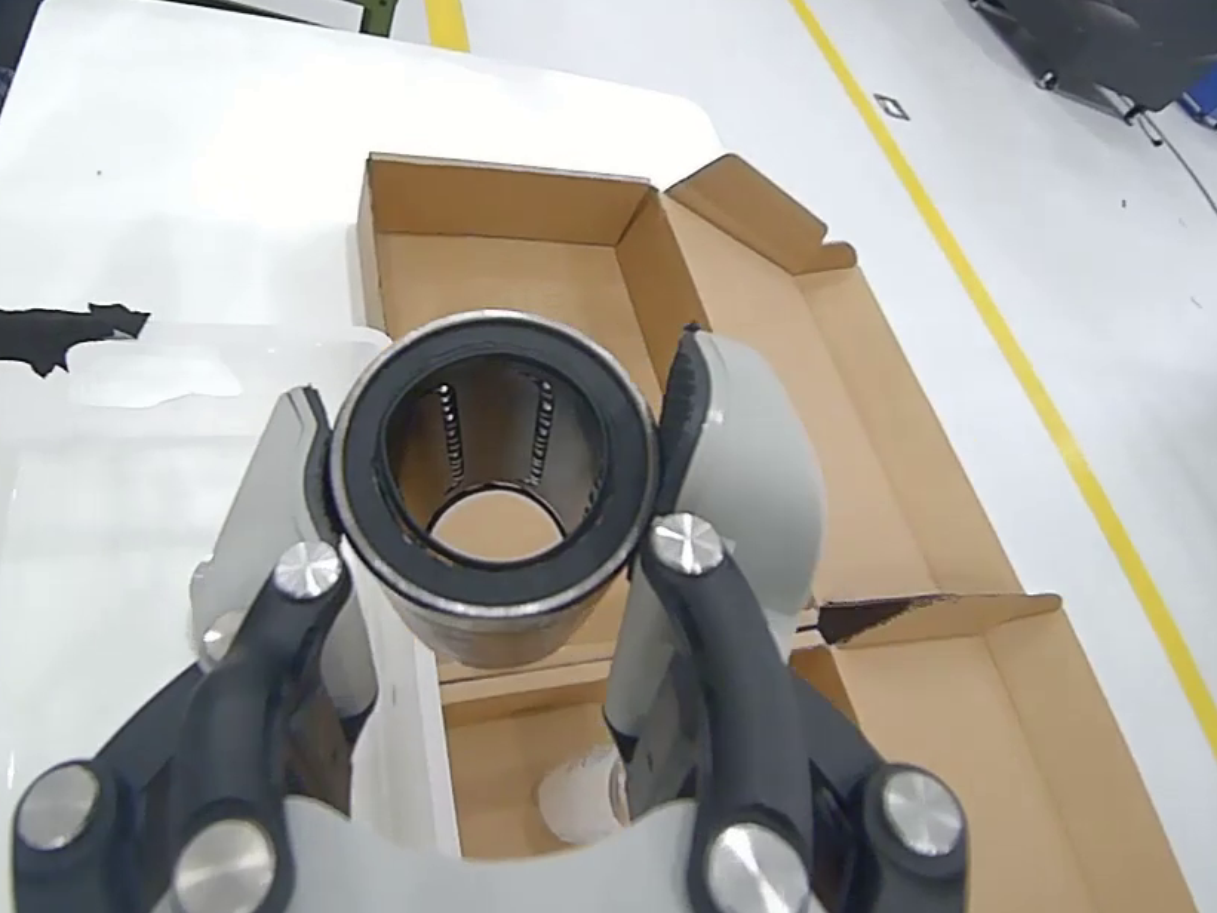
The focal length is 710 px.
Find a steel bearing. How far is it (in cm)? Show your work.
Pixel: (488, 583)
Endpoints: (377, 359), (606, 588)
Size in pixels = √((606 - 377)² + (588 - 359)²) = 324 px
Actual size ≈ 5.1 cm
Depth = focal length × actual size / size in pixels = 710 × 5.1 / 324 = 11.2 cm
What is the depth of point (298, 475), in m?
0.106
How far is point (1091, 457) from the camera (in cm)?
162.4
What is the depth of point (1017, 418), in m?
1.605
